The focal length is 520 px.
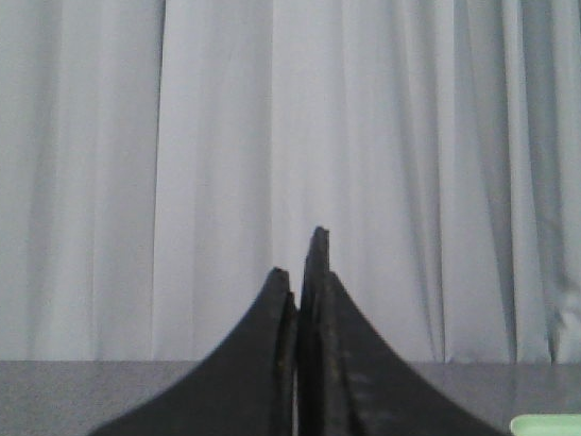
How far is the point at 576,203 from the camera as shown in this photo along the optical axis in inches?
31.00

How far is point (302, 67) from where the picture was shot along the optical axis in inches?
30.68

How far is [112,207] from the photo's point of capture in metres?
0.797

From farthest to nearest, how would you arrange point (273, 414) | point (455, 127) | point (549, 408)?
1. point (455, 127)
2. point (549, 408)
3. point (273, 414)

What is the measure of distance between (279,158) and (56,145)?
334 millimetres

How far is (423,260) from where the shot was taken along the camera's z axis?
2.651 feet

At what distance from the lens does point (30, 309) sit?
0.817m

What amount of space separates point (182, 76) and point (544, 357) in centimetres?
70.3

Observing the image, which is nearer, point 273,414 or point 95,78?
point 273,414

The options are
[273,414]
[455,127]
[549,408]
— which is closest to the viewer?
[273,414]

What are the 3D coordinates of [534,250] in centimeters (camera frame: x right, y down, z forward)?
(37.3, 4.9, 79.2)

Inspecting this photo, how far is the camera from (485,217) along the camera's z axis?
31.07 inches

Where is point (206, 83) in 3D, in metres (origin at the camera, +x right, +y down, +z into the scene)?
(-0.127, -0.203, 0.782)

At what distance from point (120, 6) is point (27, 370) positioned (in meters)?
0.544

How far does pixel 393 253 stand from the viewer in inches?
31.57

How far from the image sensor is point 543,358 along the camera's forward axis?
0.812 metres

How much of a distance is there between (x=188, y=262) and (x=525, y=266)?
1.688 ft

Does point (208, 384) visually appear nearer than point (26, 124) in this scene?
Yes

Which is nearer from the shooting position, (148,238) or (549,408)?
(549,408)

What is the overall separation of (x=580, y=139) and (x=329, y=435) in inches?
33.06

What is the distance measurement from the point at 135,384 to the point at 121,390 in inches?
0.88

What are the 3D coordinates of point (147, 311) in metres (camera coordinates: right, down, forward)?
(-0.217, 0.140, 0.810)

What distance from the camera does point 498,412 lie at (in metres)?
0.652
